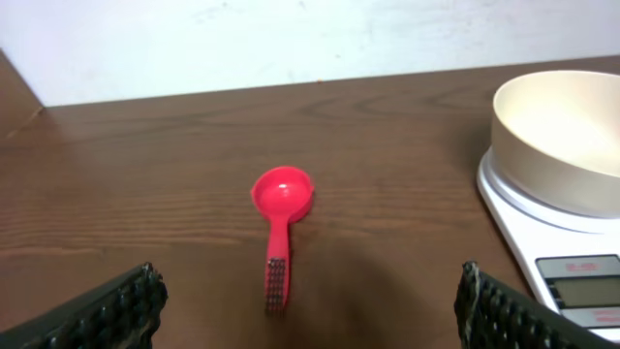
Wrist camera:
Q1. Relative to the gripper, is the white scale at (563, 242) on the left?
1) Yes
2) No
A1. 2

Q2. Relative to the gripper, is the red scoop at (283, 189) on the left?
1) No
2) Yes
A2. 2

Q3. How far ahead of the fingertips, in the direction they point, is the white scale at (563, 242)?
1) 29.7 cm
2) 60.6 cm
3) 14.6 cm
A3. 3

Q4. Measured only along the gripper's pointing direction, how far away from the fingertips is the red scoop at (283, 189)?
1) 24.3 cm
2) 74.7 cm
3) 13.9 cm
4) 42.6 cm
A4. 1

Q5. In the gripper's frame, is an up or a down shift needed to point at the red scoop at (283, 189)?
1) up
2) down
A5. 2

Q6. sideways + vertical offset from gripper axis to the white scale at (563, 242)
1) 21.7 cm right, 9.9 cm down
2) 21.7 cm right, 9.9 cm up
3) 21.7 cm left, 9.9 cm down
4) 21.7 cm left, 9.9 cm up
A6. 1

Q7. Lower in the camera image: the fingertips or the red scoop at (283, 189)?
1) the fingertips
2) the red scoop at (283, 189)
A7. 1

